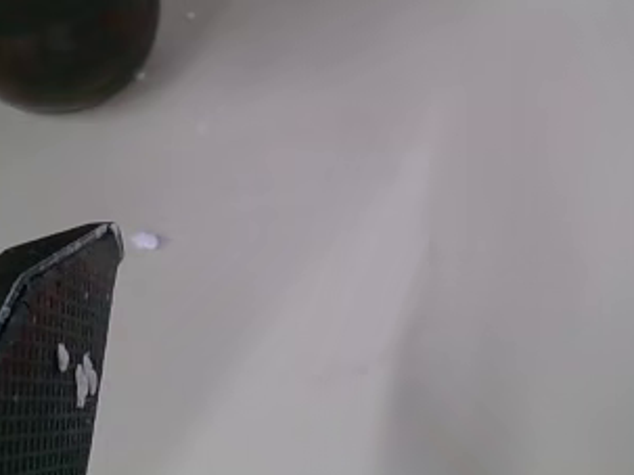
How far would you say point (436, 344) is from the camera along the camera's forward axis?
0.183 meters

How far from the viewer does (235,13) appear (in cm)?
22.3

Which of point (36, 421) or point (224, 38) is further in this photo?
point (224, 38)

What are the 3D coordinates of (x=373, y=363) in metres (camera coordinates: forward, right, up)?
(0.181, 0.012, -0.027)

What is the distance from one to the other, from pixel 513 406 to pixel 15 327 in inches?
5.10

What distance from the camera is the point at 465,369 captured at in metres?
0.181

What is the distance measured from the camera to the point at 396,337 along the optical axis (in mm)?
184

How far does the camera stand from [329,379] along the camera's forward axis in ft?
0.585

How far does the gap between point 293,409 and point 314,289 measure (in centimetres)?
2.8

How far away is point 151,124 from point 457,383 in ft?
0.316

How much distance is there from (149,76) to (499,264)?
0.327 feet

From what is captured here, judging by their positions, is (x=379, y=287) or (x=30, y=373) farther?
(x=379, y=287)

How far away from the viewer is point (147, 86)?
0.211 metres

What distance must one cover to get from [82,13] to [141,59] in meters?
0.025

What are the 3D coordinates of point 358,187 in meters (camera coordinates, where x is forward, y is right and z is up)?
(0.200, 0.010, 0.012)

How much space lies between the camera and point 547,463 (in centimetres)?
17.2

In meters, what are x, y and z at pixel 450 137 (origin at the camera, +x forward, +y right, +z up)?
(0.209, 0.033, 0.025)

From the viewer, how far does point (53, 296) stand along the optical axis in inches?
3.08

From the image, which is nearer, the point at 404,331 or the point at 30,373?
the point at 30,373

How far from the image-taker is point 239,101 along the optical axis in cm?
21.0
